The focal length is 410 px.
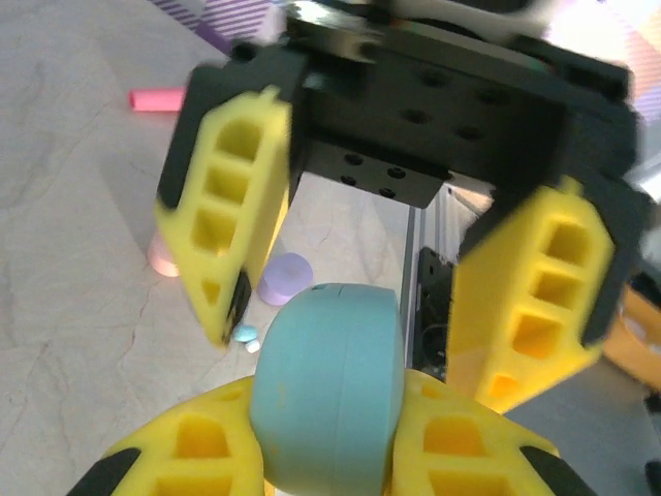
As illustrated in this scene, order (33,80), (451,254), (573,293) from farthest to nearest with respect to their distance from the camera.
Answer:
1. (451,254)
2. (33,80)
3. (573,293)

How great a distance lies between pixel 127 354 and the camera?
291 mm

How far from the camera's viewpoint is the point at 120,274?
323 mm

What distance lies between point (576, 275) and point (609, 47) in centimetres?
65.5

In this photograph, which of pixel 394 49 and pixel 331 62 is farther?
pixel 331 62

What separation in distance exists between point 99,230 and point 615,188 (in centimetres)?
34.9

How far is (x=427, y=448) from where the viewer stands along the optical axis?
0.221 ft

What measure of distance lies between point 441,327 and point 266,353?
1.470ft

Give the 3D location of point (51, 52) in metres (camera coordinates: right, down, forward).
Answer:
(-0.284, -0.205, 0.417)

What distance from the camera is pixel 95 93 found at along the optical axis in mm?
417

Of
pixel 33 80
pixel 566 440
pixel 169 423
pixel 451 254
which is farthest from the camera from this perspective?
pixel 451 254

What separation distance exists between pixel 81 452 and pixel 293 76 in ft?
0.859

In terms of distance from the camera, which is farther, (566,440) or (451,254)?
(451,254)

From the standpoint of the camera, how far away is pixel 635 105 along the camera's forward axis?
0.615 meters

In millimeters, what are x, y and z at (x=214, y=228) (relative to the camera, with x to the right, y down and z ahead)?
(-30, -5, 109)

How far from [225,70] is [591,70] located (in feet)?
0.317

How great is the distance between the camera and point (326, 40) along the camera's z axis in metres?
0.115

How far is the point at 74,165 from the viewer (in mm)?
356

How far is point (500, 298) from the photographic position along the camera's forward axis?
0.345 feet

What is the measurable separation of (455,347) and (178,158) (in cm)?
9.6

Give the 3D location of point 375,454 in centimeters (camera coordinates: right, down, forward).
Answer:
(0.8, 3.2, 6.2)

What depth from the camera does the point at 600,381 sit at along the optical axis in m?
0.647

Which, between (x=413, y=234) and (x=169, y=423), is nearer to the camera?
(x=169, y=423)
